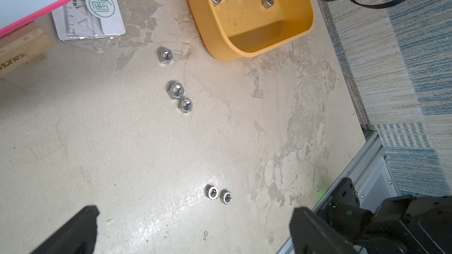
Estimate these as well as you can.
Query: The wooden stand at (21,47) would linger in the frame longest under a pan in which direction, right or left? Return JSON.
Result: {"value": "left"}
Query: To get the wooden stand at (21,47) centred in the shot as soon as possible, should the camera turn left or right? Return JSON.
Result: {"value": "left"}
